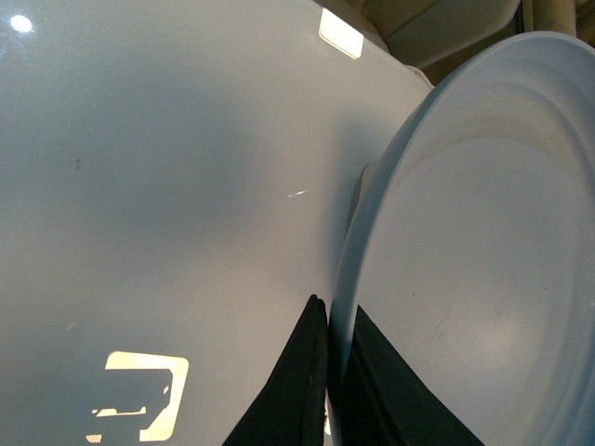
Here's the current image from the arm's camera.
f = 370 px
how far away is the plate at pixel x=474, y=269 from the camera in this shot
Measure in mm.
The depth is 140 mm.
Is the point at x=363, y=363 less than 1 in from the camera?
No
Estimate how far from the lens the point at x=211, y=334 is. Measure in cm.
Depth: 40.1 cm.
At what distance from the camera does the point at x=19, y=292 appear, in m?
Somewhere near 0.313 m.
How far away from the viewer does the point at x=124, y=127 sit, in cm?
About 38.2 cm.
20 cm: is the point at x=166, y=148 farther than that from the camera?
Yes
